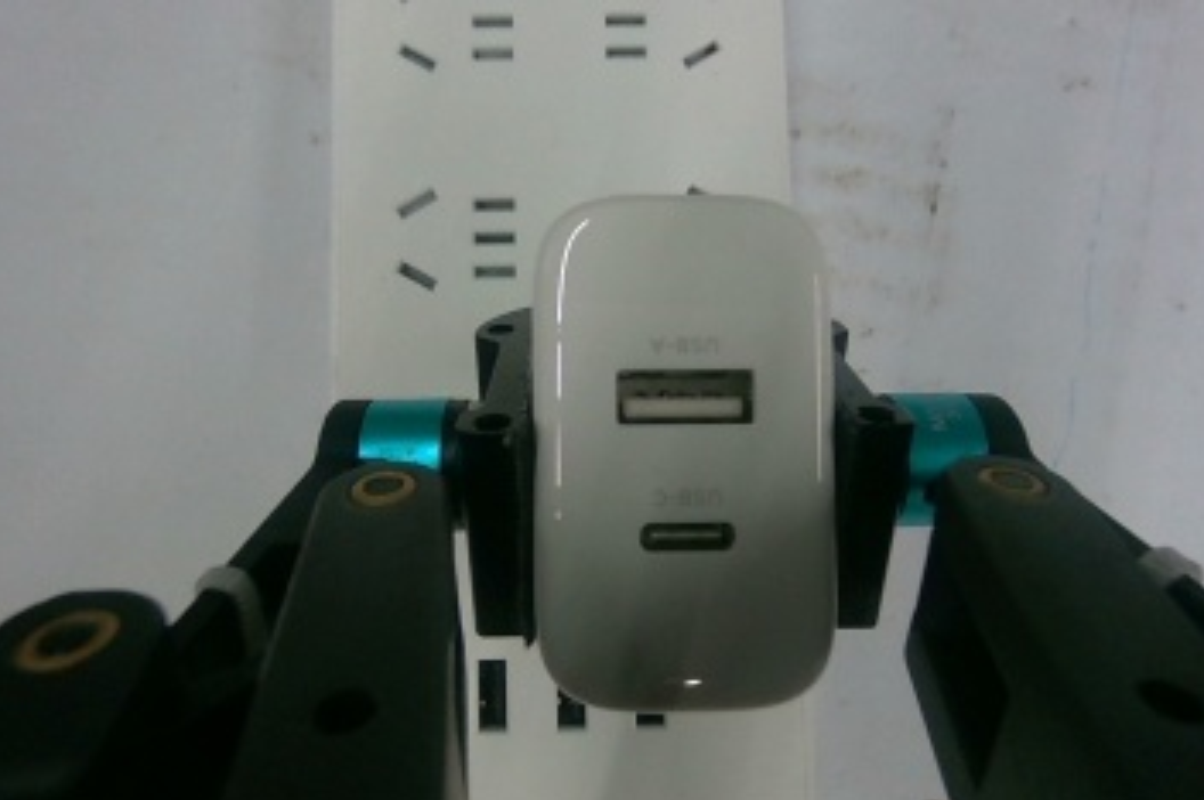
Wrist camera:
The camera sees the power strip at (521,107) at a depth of 14 centimetres.
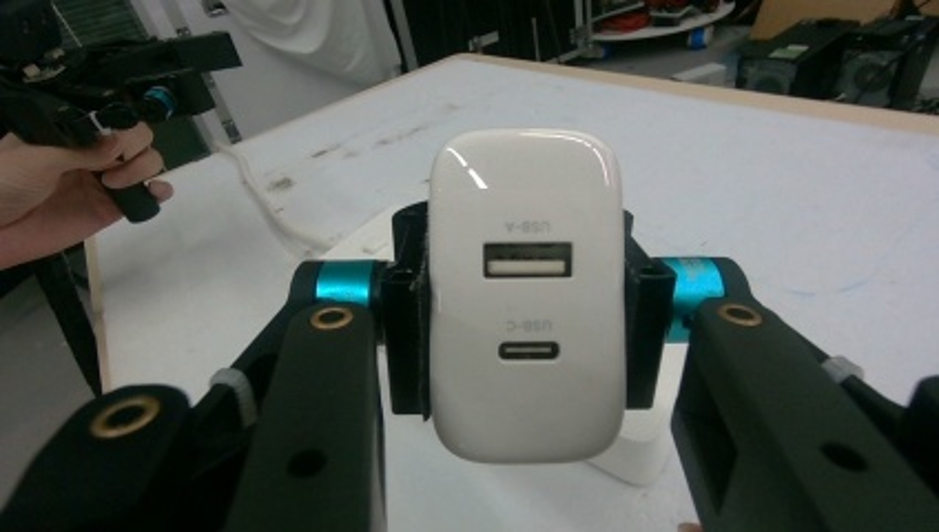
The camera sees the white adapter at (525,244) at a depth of 9 centimetres.
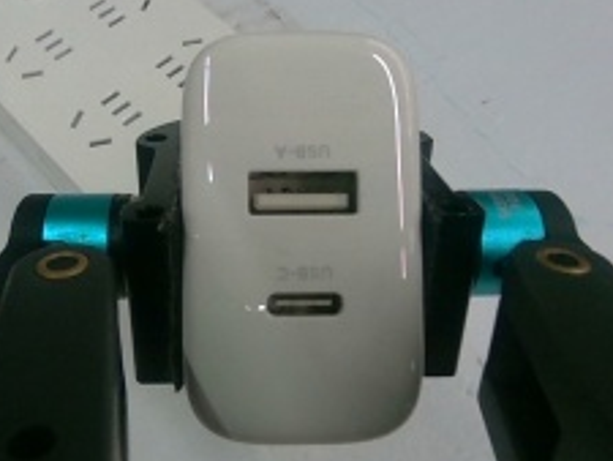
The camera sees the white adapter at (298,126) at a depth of 9 centimetres.
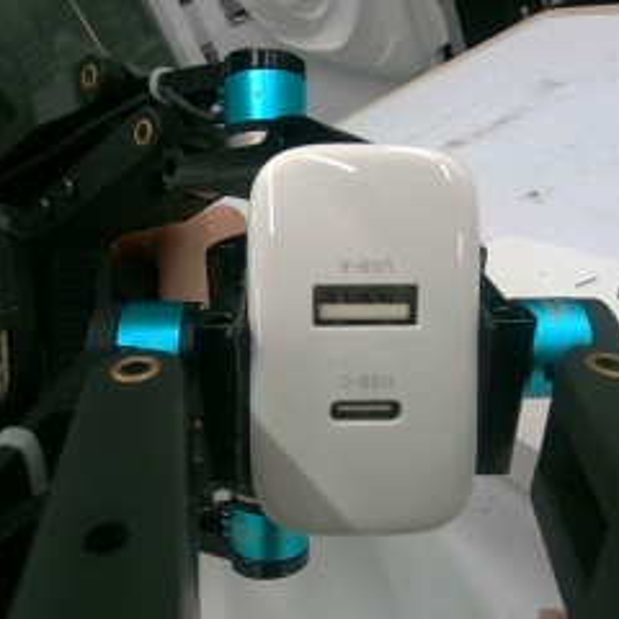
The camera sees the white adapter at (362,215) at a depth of 9 centimetres.
